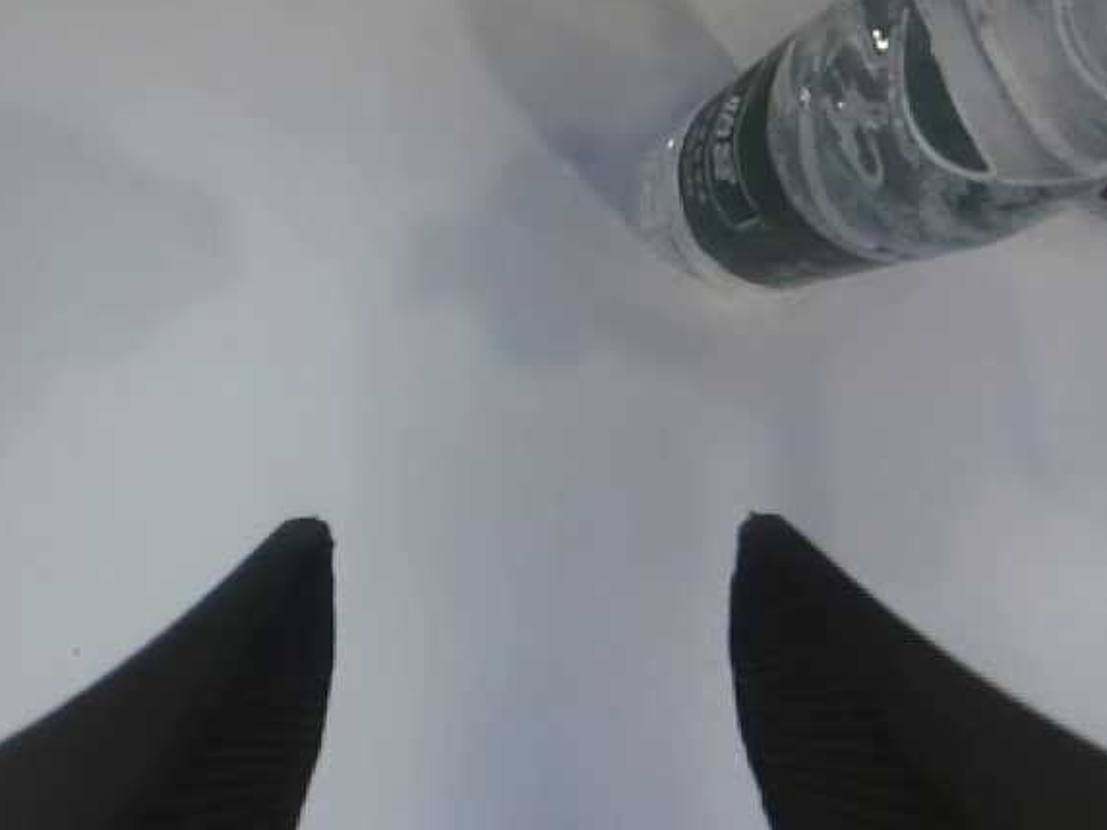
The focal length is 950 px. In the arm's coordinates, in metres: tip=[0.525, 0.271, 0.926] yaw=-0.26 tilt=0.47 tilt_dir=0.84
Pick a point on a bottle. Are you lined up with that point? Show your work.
Bottle: pixel (883, 105)
Spot straight below the gripper: (408, 470)
Error right in the picture: about 0.074 m
Error up in the picture: about 0.078 m
Picture right, in the arm's axes = (cos(yaw), sin(yaw)) = (cos(-0.26), sin(-0.26)) = (0.966, -0.257)
Picture up, in the arm's axes = (-sin(yaw), cos(yaw)) = (0.257, 0.966)
Move = error right * picture right + error up * picture up = 0.074 * (0.966, -0.257) + 0.078 * (0.257, 0.966) = (0.092, 0.056) m
Target = tip + move = (0.525, 0.271) + (0.092, 0.056) = (0.617, 0.327) m
Distance to move = sqrt(0.092^2 + 0.056^2) = 0.108 m
Lined up (within 0.02 m)? 0.108 >= 0.02, so no
